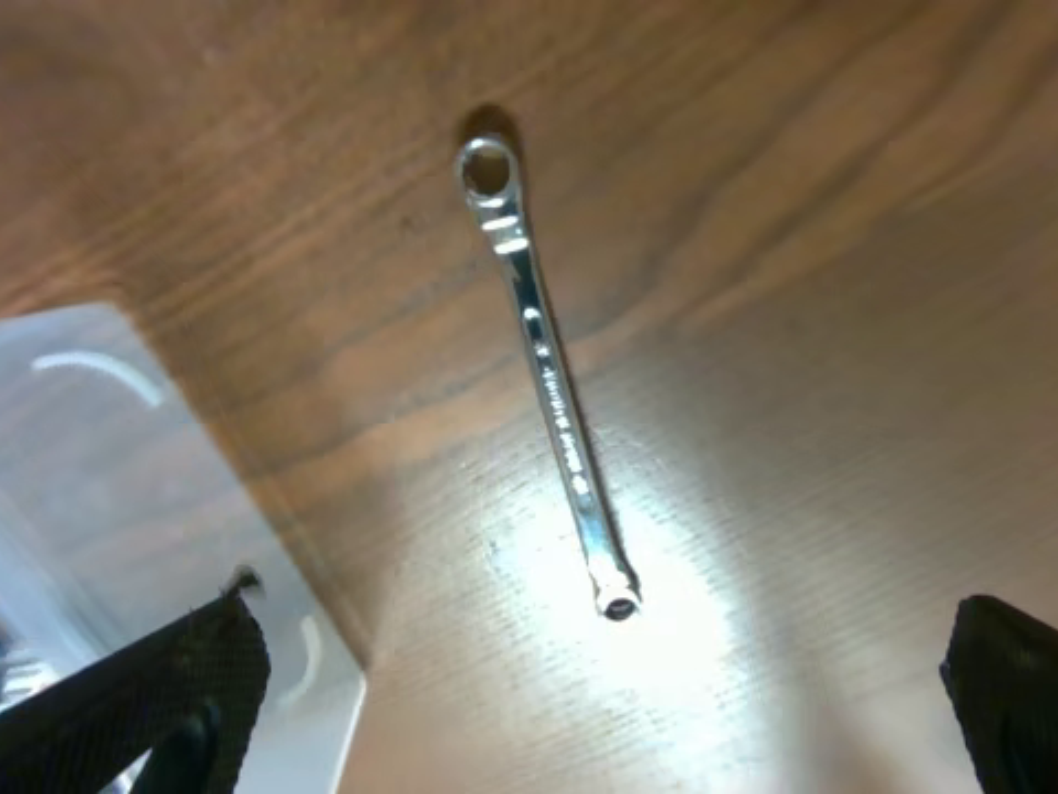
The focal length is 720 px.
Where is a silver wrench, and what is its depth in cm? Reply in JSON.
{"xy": [486, 166], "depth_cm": 21.0}
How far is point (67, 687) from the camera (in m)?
0.069
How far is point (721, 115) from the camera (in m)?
0.206
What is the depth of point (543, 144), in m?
0.208
